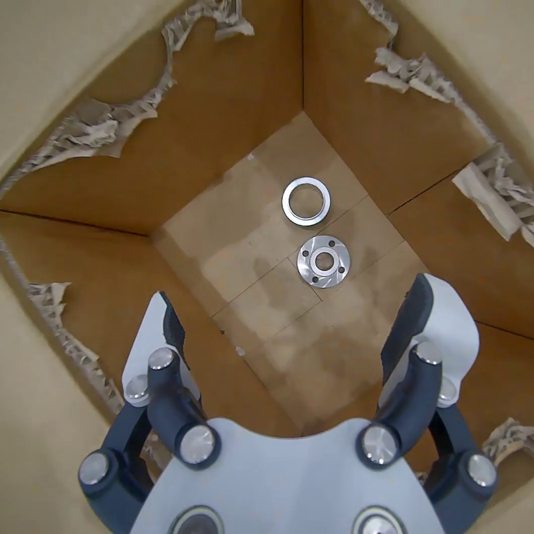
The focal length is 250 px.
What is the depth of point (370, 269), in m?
0.27
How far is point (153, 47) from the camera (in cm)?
12.3
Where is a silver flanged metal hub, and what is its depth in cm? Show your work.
Position in the image: (325, 245)
Edges: (305, 243), (342, 280)
Apparent size = √((342 - 305)² + (280 - 243)²) = 52 px
Real size ≈ 5.6 cm
Depth = focal length · real size / apparent size = 250 · 5.6 / 52 = 26.9 cm
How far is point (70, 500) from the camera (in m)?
0.11
